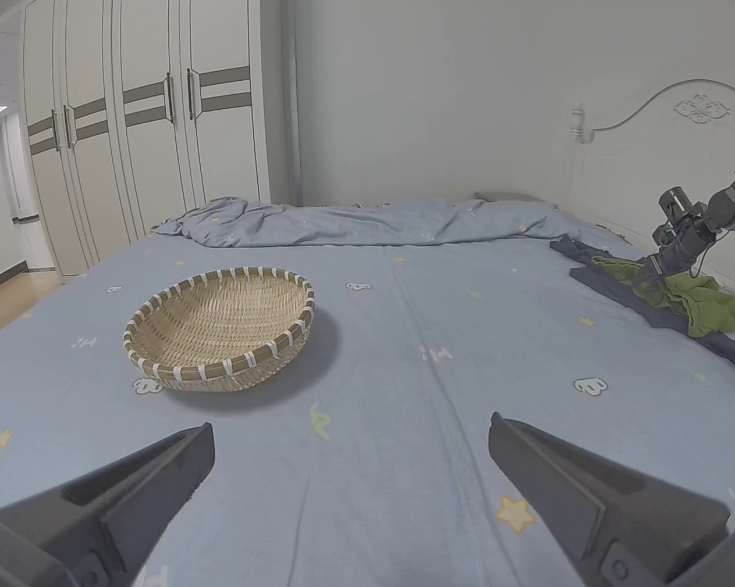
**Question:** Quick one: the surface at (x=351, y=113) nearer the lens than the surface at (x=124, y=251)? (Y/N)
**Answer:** N

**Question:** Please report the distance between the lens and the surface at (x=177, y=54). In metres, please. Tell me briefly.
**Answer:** The depth of the surface at (x=177, y=54) is 0.97 m.

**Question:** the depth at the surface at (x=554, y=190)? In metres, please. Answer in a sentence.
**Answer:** The camera's distance to the surface at (x=554, y=190) comes out to 1.52 m.

